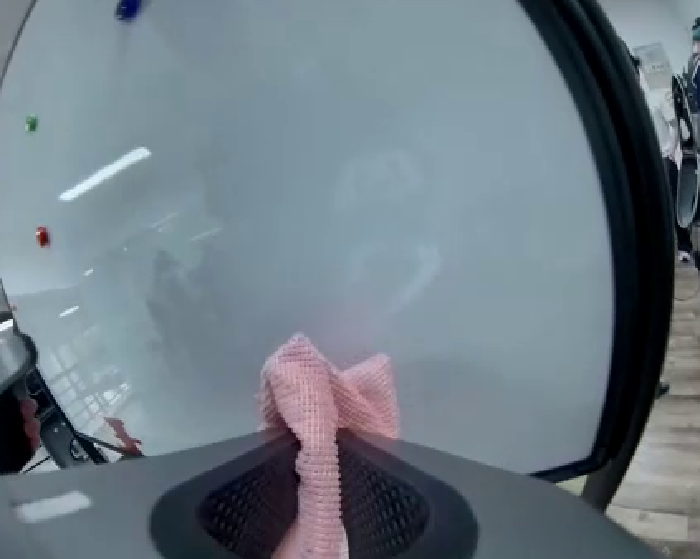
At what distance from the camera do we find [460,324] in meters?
0.131

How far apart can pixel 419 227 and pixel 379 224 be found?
0.020m

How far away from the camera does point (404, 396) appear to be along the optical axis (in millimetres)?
149

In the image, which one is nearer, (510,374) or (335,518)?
(335,518)

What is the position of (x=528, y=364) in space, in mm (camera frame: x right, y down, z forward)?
(106, 47, 127)

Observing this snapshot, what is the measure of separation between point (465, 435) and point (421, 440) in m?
0.032

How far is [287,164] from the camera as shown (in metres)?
0.126

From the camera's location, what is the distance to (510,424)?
138 millimetres

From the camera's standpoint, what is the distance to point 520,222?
0.364 ft

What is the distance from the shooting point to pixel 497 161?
0.349 ft

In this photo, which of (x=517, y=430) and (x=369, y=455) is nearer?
(x=369, y=455)

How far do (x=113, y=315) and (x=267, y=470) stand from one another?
26.2 centimetres

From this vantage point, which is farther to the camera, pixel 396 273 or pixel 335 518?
pixel 396 273

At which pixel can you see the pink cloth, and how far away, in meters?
(323, 414), 0.095 meters

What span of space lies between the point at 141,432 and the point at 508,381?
0.479 metres

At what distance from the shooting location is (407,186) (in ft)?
0.387

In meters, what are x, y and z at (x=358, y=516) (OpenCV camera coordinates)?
(0.006, 0.092, 0.073)

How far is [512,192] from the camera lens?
0.356ft
